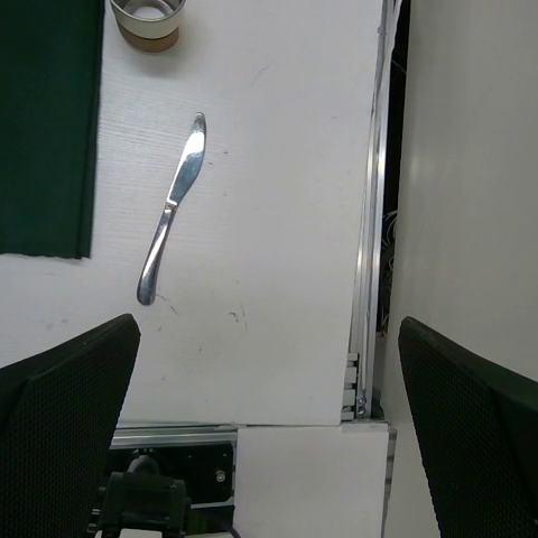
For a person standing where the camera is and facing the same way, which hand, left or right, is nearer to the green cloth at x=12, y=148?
left
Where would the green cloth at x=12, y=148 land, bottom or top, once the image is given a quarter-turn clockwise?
top
